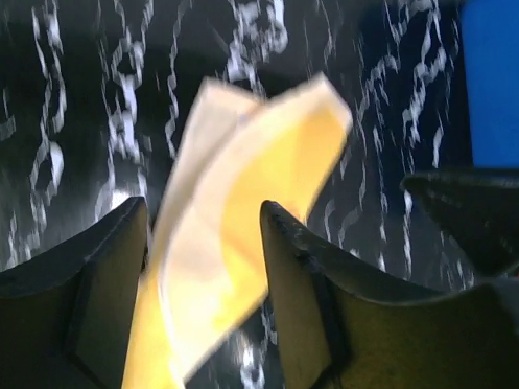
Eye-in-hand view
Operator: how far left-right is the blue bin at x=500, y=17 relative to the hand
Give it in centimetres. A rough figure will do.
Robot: 30 right
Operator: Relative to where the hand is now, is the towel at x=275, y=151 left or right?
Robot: right
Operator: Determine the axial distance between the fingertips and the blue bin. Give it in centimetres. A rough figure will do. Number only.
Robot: 30
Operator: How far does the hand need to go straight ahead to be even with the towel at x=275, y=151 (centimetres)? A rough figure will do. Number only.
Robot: 17
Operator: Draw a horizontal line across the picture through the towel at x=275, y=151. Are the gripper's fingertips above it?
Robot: no
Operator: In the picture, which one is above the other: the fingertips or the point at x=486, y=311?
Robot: the fingertips
